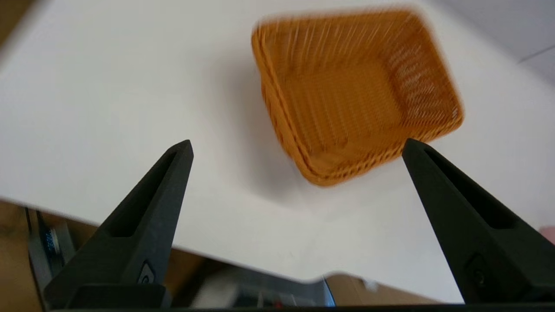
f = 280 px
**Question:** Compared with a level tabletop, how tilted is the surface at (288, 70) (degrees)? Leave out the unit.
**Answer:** 66

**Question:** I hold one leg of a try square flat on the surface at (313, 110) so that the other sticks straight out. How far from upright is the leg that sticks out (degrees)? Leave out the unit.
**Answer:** 1

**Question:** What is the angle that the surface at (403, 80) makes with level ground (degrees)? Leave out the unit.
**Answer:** 79

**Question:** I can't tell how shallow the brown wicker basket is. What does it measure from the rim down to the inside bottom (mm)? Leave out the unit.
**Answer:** 79

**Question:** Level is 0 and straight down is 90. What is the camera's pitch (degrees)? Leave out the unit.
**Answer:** 66

